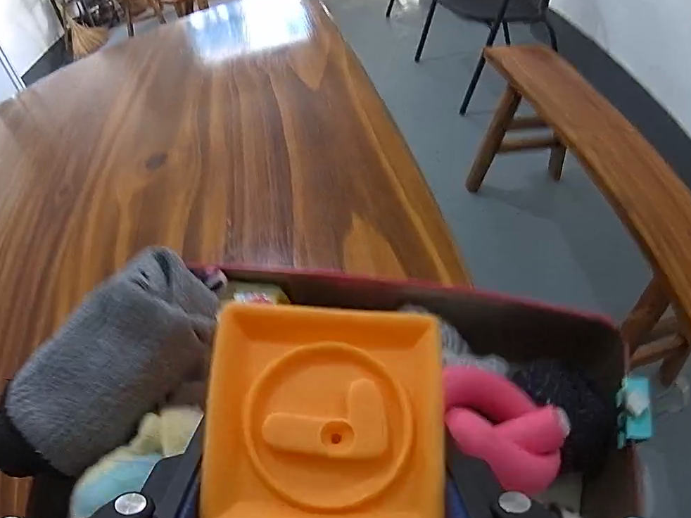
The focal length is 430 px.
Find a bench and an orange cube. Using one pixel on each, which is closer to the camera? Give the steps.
Bench: at (645, 196), depth ~ 63.3 cm
Orange cube: at (321, 420), depth ~ 8.6 cm
Comparison: 8.6 < 63.3
Closer to the camera: orange cube
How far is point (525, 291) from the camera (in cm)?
108.2
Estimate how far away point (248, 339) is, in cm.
9.7
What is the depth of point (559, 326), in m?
0.170
